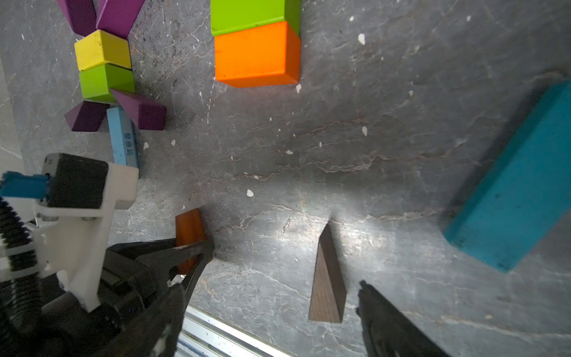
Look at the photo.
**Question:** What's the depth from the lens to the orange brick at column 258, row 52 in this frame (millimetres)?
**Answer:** around 137 mm

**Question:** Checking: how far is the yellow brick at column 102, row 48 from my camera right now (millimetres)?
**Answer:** around 215 mm

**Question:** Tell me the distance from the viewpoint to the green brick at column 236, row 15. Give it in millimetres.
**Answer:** around 140 mm

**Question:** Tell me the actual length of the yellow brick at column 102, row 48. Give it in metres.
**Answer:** around 0.062 m

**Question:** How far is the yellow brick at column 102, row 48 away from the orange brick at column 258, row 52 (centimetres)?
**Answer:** around 19.8 cm

